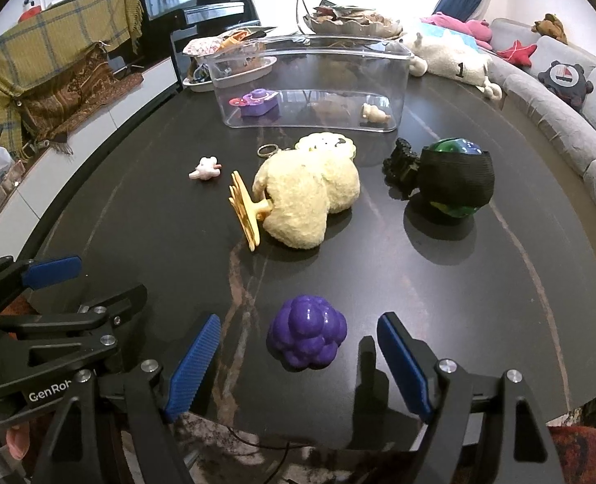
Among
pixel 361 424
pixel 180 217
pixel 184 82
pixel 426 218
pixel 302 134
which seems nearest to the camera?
pixel 361 424

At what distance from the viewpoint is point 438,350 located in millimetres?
120

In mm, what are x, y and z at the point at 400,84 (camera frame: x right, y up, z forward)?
(107, 164, 210)

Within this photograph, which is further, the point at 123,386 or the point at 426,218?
the point at 426,218

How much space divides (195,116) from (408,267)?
0.365 metres

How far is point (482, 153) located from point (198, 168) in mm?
236

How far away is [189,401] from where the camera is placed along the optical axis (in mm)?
70

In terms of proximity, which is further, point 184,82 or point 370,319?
point 184,82

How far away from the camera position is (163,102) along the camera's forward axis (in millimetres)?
1349

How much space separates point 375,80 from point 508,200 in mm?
181

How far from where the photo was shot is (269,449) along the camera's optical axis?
0.379 m

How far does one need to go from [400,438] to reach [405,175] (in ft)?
0.613

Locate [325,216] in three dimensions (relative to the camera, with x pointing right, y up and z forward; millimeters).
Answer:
(18, 16, 158)

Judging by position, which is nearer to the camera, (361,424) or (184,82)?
(361,424)

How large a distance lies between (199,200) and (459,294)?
220 mm

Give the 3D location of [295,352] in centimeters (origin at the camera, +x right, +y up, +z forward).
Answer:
(-0.1, -5.3, 11.4)

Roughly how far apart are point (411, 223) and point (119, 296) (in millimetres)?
202

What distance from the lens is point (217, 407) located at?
0.368ft

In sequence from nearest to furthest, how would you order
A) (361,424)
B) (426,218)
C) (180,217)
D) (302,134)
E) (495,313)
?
(361,424), (495,313), (426,218), (180,217), (302,134)

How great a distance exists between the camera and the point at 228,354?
0.131m

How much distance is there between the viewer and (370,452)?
0.093 m

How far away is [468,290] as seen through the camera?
0.459 ft

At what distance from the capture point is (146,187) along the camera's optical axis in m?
0.237
